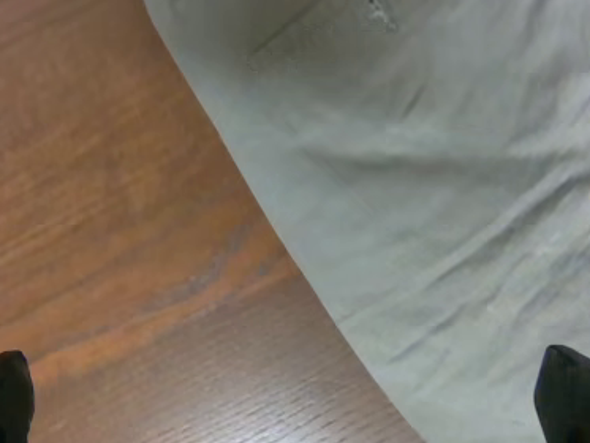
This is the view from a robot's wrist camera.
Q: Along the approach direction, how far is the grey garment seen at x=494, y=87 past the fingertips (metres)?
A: 0.181 metres
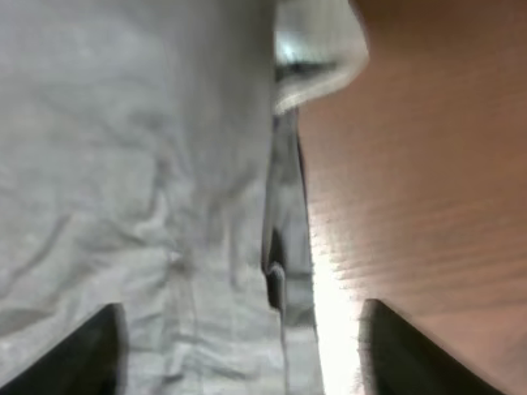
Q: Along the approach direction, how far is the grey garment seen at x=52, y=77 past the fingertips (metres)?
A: 0.120 metres
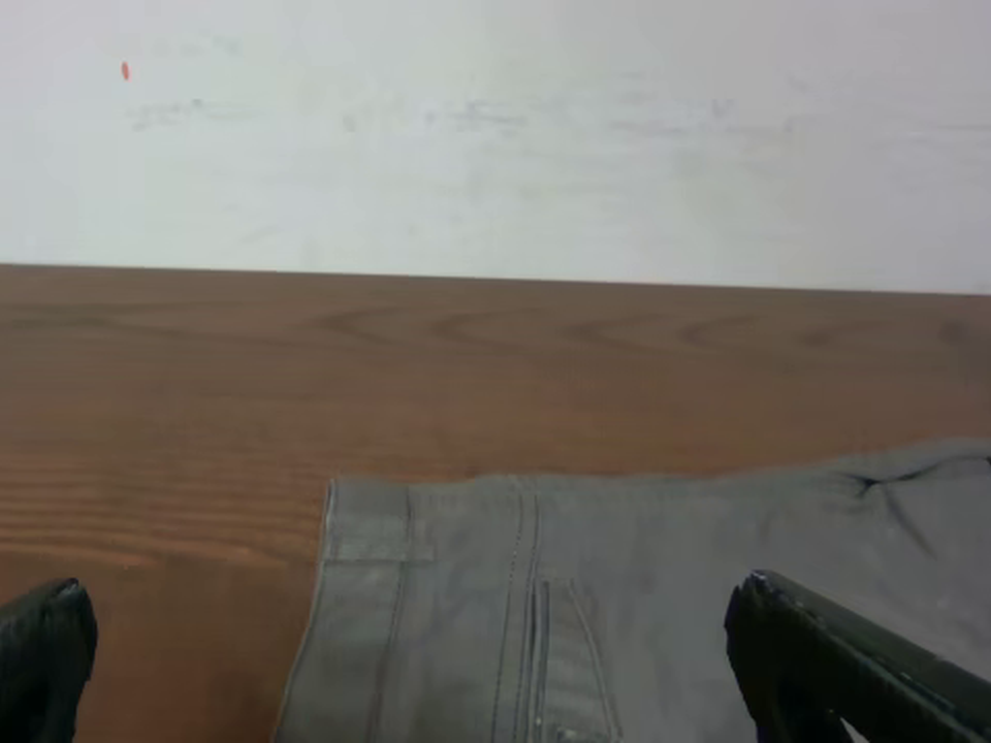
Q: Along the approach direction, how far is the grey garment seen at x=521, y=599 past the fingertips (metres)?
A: 0.157 metres
